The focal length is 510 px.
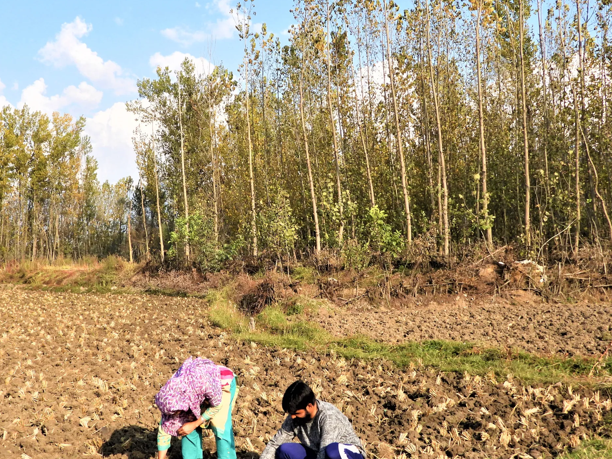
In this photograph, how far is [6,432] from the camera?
5.26 metres

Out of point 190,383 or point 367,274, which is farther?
point 367,274

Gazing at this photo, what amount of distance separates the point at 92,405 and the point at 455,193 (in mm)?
16655

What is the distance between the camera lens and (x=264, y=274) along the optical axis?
17558 millimetres

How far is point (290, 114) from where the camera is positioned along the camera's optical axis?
2323cm

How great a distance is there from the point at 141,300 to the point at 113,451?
12.5 m

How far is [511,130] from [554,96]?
182 centimetres

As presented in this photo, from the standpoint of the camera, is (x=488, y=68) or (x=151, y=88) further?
(x=151, y=88)

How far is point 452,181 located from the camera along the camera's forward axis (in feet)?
64.8

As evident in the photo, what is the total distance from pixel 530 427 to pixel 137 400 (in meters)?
4.79

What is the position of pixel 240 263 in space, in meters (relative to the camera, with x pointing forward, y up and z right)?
(19.91, -1.37, -2.61)

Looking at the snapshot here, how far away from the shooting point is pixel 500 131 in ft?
65.4

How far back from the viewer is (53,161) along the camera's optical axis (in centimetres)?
3626

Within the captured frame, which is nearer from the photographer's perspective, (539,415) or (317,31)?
(539,415)

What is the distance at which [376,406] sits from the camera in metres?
6.20

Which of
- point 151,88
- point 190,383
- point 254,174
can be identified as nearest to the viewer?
point 190,383

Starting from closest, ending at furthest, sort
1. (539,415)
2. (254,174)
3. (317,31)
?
(539,415) → (317,31) → (254,174)

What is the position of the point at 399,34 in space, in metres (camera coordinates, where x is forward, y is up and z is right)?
(18.56, 6.90, 3.27)

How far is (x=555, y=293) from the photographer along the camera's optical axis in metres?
12.2

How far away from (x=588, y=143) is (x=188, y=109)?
19.2 meters

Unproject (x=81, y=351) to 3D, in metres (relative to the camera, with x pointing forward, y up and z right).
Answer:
(9.23, -2.31, -4.26)

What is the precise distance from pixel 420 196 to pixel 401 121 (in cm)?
316

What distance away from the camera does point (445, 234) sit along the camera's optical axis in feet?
47.8
